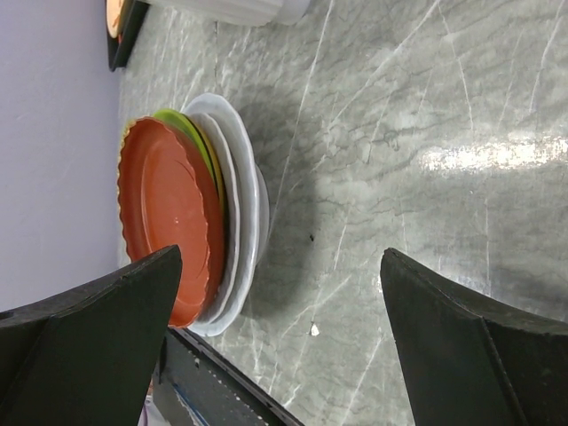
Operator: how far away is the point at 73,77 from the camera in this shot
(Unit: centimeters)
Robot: 74.7 centimeters.
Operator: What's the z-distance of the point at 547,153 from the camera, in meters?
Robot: 0.135 meters.
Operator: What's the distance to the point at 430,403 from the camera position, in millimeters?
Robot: 94 millimeters.
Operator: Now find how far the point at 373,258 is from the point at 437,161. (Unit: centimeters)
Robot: 6.6 centimeters.
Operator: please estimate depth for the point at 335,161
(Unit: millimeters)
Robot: 228 millimeters.
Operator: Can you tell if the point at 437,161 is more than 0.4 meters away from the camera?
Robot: No.
